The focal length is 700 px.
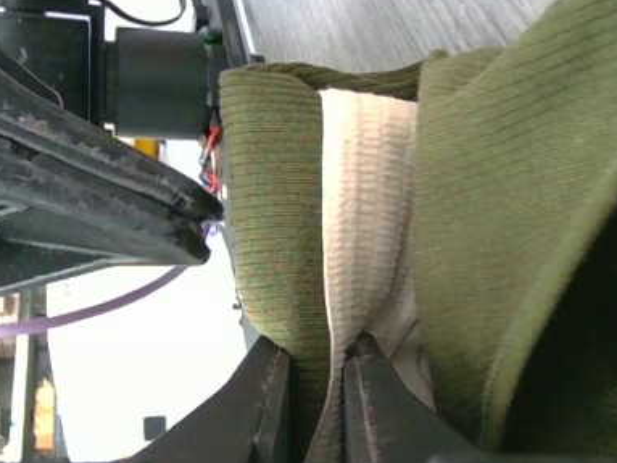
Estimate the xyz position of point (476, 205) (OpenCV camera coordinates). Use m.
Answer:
(0.027, -0.004, 0.111)

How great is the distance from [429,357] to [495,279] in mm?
24

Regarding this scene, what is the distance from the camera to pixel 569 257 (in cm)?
8.9

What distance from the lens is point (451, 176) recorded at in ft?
0.38

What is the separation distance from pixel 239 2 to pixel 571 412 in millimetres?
358

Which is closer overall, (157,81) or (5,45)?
(5,45)

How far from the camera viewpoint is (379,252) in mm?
129

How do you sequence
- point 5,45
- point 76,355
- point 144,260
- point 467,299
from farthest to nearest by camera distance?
1. point 76,355
2. point 5,45
3. point 144,260
4. point 467,299

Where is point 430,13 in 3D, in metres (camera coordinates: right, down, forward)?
(0.031, -0.055, 0.179)

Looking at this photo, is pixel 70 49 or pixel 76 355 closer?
pixel 70 49

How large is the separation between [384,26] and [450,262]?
113 mm

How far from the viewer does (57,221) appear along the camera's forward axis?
14.9 centimetres

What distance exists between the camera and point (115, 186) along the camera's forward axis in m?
0.13

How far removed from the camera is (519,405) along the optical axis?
0.12 metres

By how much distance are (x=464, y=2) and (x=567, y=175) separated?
0.08 m

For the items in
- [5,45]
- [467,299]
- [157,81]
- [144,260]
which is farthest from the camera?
[157,81]

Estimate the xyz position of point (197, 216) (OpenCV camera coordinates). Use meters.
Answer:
(-0.021, -0.003, 0.135)

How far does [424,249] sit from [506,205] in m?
0.02

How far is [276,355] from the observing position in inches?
4.88

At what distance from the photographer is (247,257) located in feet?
0.43

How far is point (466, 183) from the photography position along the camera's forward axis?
0.11 meters

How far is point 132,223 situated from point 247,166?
24 millimetres

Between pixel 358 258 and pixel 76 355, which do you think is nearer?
pixel 358 258
